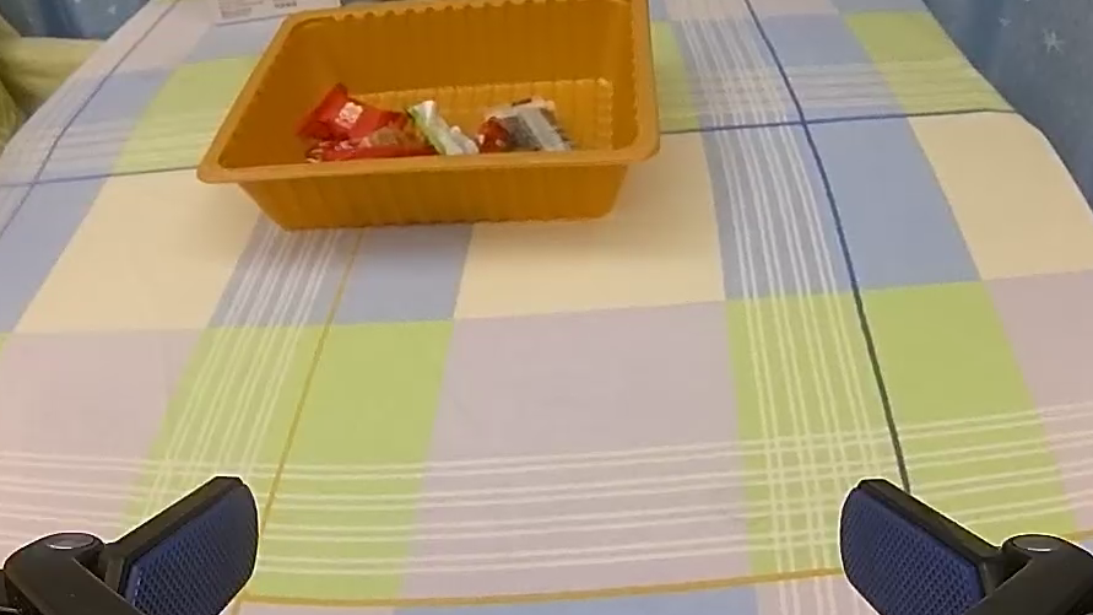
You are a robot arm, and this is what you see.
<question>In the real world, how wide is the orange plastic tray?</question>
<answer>276 millimetres</answer>
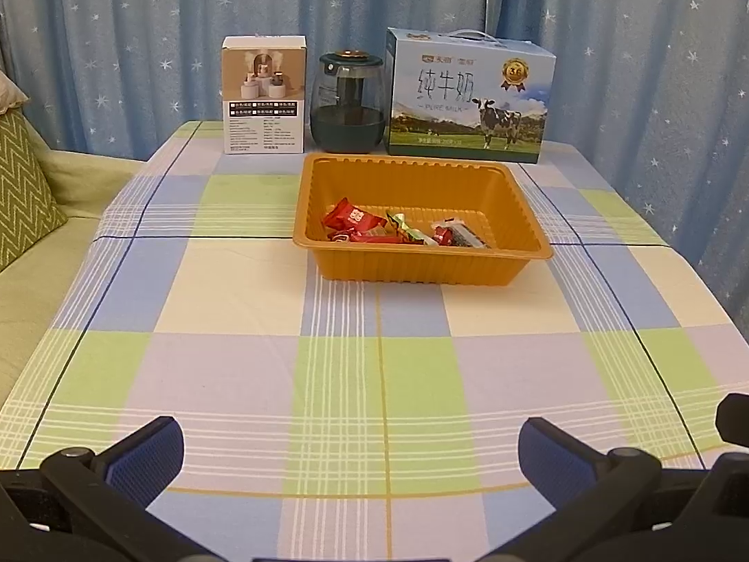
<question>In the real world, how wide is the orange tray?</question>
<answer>279 millimetres</answer>
